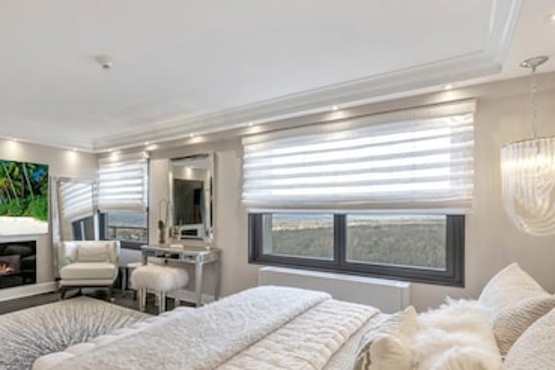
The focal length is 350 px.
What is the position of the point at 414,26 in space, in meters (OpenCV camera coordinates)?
(0.85, -1.05, 2.72)

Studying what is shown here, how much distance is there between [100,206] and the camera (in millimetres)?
5659

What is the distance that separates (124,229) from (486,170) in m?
4.96

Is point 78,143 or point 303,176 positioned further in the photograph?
point 78,143

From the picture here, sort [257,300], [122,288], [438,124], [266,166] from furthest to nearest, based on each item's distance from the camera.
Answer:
[122,288] > [266,166] > [438,124] > [257,300]

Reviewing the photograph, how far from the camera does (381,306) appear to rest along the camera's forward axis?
360cm

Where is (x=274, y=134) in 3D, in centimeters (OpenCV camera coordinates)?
(-11, -58, 433)

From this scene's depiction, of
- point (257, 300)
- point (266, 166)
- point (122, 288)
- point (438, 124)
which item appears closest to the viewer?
point (257, 300)

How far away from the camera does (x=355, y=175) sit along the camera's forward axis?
3878 mm

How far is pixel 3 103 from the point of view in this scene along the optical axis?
351 centimetres

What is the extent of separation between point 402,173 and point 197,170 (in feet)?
8.52

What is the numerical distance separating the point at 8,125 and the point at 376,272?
16.9 feet

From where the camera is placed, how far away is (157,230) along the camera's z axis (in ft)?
17.1

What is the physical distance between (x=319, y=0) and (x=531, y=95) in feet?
6.97

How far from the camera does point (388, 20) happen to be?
260 cm

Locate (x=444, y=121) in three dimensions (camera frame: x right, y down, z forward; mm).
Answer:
(1406, -544, 3637)

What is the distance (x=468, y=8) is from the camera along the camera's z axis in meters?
2.56

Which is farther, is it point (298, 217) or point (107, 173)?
point (107, 173)

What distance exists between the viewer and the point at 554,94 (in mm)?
3419

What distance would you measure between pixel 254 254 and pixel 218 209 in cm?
80

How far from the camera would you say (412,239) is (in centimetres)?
387

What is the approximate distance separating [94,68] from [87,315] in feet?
9.52

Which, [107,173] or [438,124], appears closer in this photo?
[438,124]
